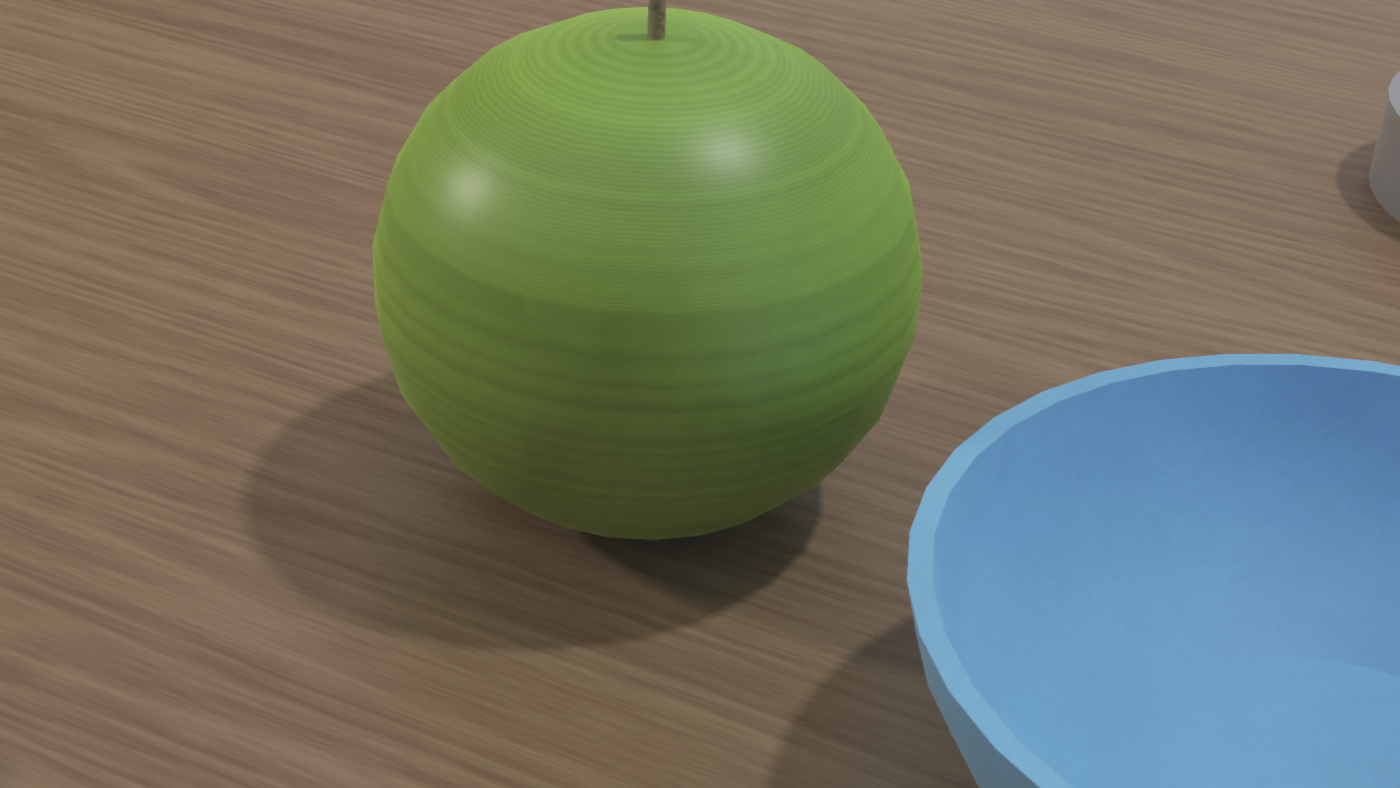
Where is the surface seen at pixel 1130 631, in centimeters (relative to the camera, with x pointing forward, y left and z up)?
(29.6, -5.9, -3.2)

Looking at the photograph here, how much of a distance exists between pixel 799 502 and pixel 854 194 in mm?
61

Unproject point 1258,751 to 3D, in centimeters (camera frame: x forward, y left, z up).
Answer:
(28.2, -7.3, -4.7)

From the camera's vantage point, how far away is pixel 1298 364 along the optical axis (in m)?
0.303

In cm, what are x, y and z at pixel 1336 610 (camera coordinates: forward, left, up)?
(30.2, -8.9, -3.0)

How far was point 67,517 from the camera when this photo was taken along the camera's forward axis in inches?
12.70

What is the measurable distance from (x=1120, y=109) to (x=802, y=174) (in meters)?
0.199

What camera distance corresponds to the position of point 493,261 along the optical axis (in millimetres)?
283

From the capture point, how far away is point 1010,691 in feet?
0.904

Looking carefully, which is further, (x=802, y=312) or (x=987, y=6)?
(x=987, y=6)

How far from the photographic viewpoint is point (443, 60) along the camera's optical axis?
1.556 feet

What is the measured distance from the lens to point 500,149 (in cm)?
28.7

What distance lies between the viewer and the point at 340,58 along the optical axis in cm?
47.3

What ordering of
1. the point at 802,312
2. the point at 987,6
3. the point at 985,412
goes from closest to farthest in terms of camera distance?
1. the point at 802,312
2. the point at 985,412
3. the point at 987,6

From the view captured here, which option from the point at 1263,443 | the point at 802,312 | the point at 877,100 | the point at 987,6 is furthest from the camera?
the point at 987,6

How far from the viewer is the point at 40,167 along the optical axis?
421mm

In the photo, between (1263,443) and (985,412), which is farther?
(985,412)

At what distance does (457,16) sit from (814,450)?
0.756ft

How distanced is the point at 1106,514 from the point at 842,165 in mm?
61

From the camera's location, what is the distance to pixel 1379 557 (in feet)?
0.997

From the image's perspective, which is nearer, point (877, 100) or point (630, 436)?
point (630, 436)

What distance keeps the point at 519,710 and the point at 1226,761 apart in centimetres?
9.3

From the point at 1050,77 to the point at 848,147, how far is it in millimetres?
198
